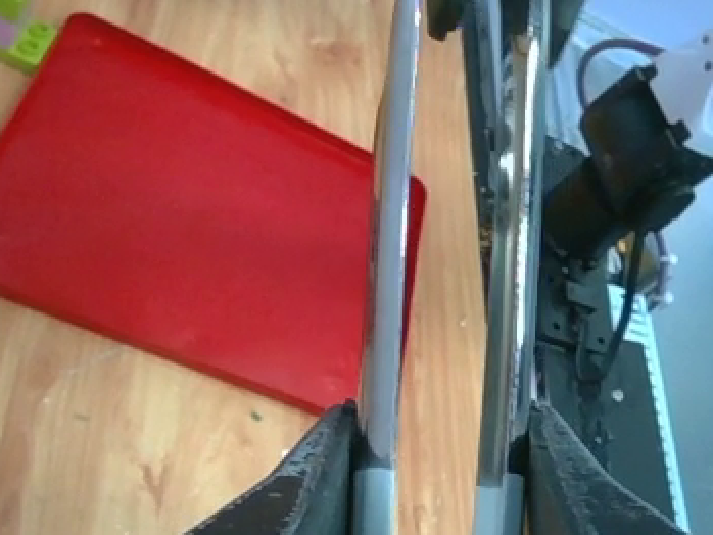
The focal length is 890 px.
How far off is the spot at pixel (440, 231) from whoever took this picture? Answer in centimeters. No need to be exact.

61 cm

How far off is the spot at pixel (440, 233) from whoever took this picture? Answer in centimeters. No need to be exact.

61 cm

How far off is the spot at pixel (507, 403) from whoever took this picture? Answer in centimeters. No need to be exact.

13 cm

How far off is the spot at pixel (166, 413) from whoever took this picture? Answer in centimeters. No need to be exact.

45 cm

